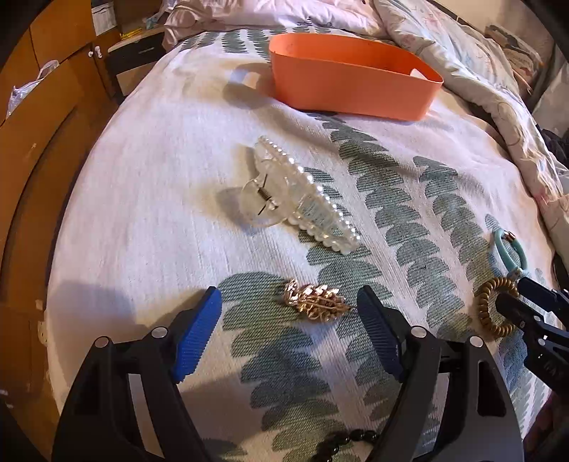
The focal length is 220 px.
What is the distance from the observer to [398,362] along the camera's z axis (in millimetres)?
63

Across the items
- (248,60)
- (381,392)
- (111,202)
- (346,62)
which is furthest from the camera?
(248,60)

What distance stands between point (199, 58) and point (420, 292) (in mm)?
449

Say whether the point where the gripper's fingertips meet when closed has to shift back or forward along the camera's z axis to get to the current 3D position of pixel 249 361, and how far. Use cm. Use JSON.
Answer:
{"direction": "back", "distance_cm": 2.6}

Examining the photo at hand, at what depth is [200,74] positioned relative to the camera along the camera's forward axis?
0.757ft

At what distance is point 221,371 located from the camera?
9.9cm

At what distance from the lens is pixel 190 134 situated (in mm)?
172

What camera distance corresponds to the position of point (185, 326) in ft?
0.253

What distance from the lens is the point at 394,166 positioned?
0.167 meters

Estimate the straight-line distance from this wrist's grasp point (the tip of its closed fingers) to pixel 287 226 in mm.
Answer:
42

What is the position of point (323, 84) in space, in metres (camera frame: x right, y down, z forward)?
(0.036, -0.142, 0.175)

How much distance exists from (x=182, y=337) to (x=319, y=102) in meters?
0.229

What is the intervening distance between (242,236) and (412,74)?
0.317 m

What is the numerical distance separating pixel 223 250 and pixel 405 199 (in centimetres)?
15.0

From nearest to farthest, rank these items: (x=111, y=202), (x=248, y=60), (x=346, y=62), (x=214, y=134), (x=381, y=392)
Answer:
(x=381, y=392), (x=111, y=202), (x=214, y=134), (x=346, y=62), (x=248, y=60)

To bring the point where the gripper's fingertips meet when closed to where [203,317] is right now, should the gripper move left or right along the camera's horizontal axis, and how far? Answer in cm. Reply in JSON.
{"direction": "left", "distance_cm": 3.7}

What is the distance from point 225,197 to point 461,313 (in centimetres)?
19.9

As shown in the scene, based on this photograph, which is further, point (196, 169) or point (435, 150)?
point (435, 150)

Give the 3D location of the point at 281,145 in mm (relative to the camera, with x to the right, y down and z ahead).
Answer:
(-4, -75, 182)

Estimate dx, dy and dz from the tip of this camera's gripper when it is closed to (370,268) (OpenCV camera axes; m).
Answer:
(0.058, -0.010, 0.010)

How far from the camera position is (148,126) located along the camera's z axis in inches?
7.08

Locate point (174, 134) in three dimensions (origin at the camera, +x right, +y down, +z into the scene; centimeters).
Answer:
(-10.3, -9.0, 17.1)

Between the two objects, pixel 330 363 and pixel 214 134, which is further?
pixel 214 134

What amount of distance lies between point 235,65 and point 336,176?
23.9 cm

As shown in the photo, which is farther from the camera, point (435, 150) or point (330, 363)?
point (435, 150)

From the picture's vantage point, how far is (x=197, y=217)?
0.446 feet

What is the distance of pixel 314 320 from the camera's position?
0.396 ft
